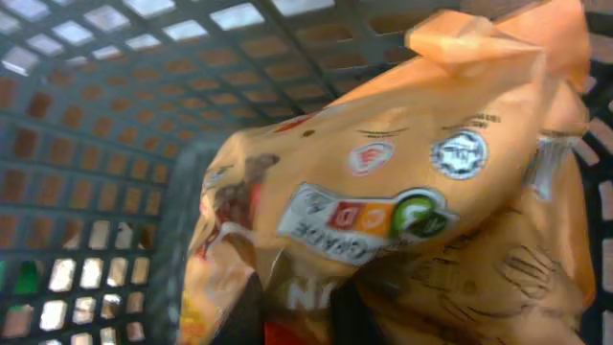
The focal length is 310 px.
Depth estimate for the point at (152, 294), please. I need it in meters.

That's 0.311 meters.

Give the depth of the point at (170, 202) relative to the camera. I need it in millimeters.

About 335 millimeters.

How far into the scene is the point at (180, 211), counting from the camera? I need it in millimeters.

It's 331 millimeters away.

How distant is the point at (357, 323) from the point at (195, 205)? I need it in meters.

Roughly 0.295 meters in a straight line.

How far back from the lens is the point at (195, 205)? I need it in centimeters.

It's about 32.9 centimeters away.

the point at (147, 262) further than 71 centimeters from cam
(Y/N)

N.

